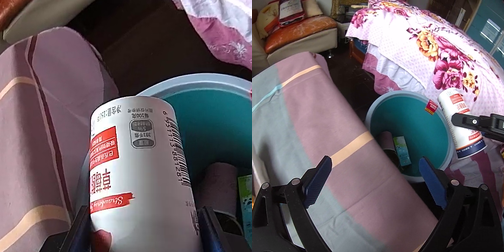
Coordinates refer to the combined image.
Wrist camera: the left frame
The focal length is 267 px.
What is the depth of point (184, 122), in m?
0.323
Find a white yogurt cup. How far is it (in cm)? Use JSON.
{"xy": [146, 214], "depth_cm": 9.9}
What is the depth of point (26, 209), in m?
0.239
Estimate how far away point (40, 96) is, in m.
0.348
